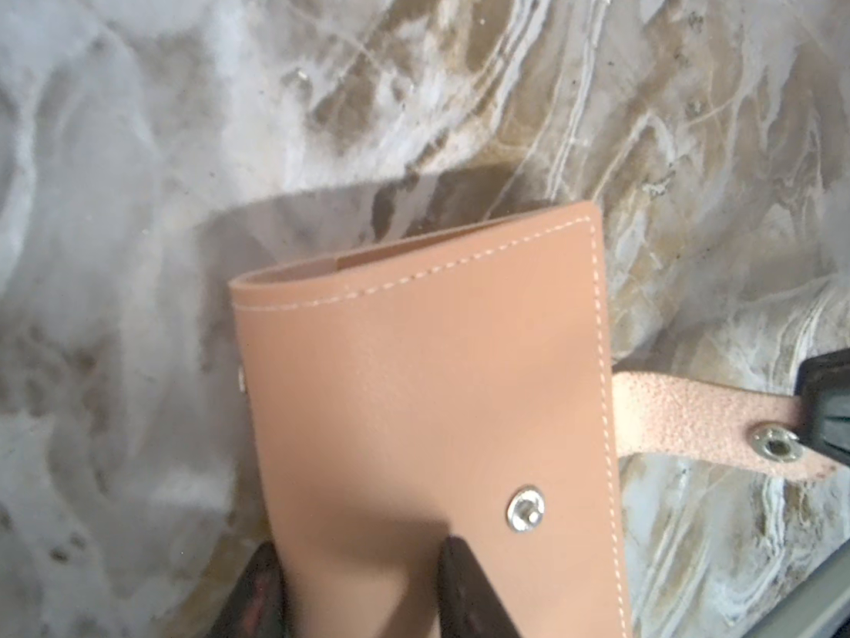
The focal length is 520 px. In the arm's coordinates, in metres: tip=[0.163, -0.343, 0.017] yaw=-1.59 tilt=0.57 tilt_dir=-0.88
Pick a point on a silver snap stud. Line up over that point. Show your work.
Silver snap stud: at (525, 508)
Going straight down, the gripper lands at: (355, 581)
Error right in the picture ~ 0.032 m
Error up in the picture ~ 0.009 m
Picture right, in the arm's axes = (cos(yaw), sin(yaw)) = (cos(-1.59), sin(-1.59)) = (-0.019, -1.000)
Picture up, in the arm's axes = (-sin(yaw), cos(yaw)) = (1.000, -0.019)
Move = error right * picture right + error up * picture up = 0.032 * (-0.019, -1.000) + 0.009 * (1.000, -0.019) = (0.008, -0.032) m
Goal = tip + move = (0.163, -0.343) + (0.008, -0.032) = (0.171, -0.375) m
Length of the move = sqrt(0.008**2 + (-0.032)**2) = 0.033 m
Already lined up (within 0.02 m)? 0.033 >= 0.02, so no
